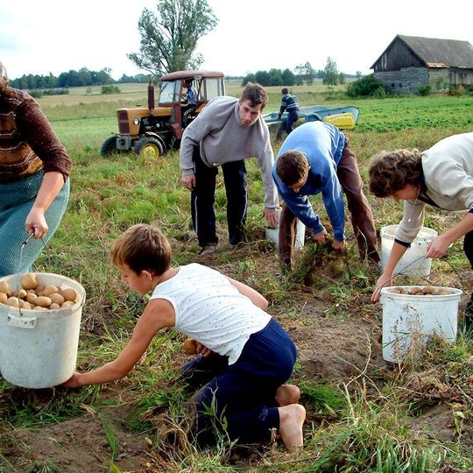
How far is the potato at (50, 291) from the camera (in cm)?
300.6
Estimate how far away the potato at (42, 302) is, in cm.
290.2
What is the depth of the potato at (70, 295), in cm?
300.5
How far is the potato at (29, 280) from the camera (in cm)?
305.5
